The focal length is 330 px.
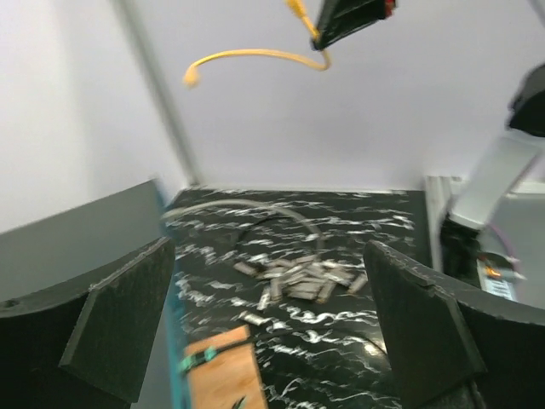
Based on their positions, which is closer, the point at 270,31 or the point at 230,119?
the point at 270,31

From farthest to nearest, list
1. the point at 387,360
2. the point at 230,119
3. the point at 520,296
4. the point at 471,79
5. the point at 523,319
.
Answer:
the point at 230,119
the point at 471,79
the point at 520,296
the point at 387,360
the point at 523,319

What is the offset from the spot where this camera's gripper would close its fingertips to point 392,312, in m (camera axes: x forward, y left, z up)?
(-0.031, -0.045, -0.018)

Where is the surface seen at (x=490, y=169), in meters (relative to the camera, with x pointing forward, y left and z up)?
(0.501, -0.330, 0.057)

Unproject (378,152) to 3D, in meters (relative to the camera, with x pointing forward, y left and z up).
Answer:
(0.904, -0.286, 0.151)

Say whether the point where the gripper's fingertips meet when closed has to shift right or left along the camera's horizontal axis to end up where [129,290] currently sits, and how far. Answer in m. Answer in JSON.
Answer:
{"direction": "left", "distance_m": 0.043}

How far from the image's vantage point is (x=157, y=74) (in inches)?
36.13

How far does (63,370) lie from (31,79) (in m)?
0.74

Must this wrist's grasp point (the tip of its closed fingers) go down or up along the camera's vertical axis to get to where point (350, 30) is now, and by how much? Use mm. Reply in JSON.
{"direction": "up", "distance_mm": 227}

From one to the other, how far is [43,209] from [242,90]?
543 millimetres

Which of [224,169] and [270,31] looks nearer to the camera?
[270,31]

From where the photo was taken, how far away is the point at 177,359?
12.19 inches

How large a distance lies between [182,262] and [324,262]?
1.163 feet

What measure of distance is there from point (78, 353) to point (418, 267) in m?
0.10

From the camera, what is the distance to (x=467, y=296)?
0.285 feet

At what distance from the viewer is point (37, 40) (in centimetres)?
63.3

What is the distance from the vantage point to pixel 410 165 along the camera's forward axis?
909 mm

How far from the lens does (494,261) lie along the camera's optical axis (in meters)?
0.68

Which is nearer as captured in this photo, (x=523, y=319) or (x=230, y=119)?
(x=523, y=319)

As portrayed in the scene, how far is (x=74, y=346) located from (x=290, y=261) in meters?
0.71

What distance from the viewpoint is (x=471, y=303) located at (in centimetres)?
8.0

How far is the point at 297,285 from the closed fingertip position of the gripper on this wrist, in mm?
583

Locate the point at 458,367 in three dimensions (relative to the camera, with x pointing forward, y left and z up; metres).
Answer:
(0.077, -0.044, -0.038)

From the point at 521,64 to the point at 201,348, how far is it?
874 millimetres

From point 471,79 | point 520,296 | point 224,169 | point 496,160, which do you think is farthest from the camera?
point 224,169

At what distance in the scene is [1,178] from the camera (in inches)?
22.73

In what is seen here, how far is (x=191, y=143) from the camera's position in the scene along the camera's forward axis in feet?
3.45
